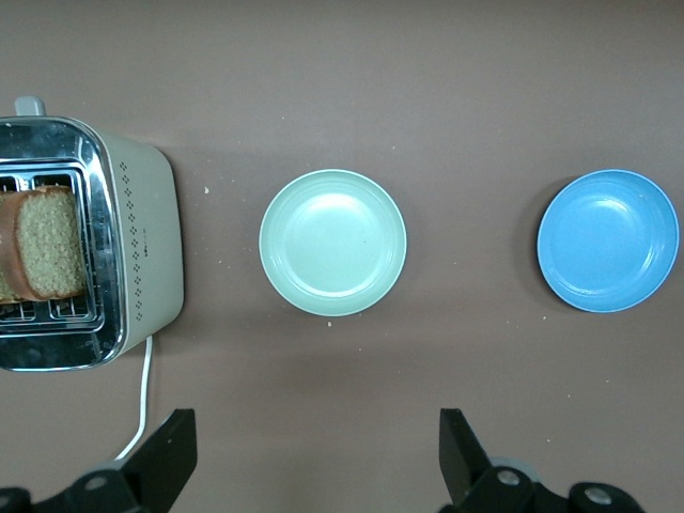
Q1. From where the camera is, is the toaster at (148,241) the more distant one compared to point (503,351)? Answer in JSON.
A1. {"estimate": false}

Q2. From where the camera is, is point (665,118) the more distant one compared to point (143,179)? Answer in JSON.
A2. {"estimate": true}

Q3. From where the camera is, is point (226,234) the more distant one compared to point (37,201)? Answer in JSON.
A3. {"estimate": true}

Q4. Find the depth of point (183,119). Give it in cm. Answer in JSON.
A4. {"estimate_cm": 55.6}

Q5. Looking at this photo, what's the depth of point (574,86), in cm? Answer in JSON.
A5. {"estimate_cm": 55.9}

